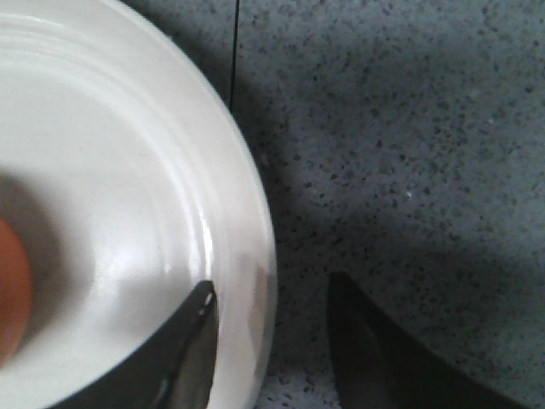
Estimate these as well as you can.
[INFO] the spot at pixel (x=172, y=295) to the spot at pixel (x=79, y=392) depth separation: 0.085 m
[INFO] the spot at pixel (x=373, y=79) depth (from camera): 0.156 m
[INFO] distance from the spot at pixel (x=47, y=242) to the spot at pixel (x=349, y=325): 0.118 m
